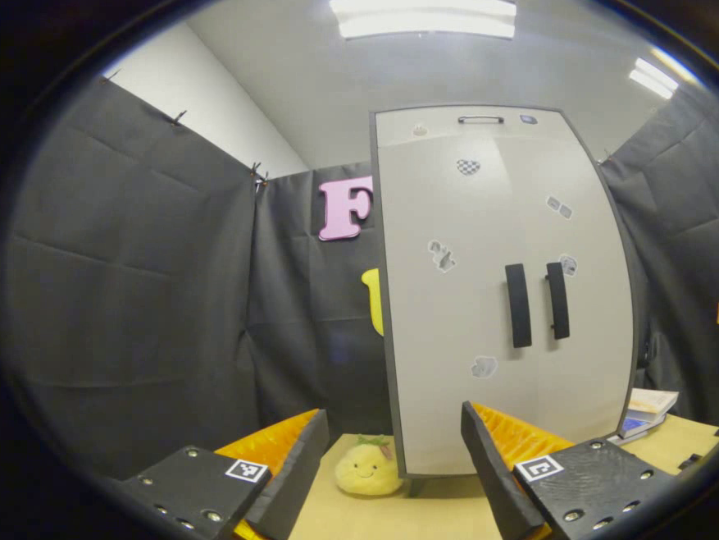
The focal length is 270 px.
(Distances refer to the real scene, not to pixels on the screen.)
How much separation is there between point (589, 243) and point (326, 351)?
1019 mm

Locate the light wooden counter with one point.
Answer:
(394,530)

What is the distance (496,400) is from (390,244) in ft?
1.326

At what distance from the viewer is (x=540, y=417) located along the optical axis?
325 millimetres

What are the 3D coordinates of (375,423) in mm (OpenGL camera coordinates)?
(46, -723, -904)

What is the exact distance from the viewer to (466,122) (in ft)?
1.795

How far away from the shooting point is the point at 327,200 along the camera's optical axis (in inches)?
51.93

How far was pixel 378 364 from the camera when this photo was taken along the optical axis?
987mm

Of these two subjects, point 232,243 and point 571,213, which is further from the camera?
point 232,243

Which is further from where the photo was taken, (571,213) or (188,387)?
(188,387)

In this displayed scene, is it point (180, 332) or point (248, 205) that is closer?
point (180, 332)

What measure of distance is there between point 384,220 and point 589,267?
17.72 inches

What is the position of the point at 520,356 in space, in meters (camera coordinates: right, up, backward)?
(0.286, -0.179, -0.379)

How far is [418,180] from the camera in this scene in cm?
53.9

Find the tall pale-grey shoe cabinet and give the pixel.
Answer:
(501,292)

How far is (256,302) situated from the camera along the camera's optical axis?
1.172 m

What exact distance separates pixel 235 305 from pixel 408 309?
0.924 metres

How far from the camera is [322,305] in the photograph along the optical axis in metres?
1.128

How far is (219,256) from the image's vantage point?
42.47 inches
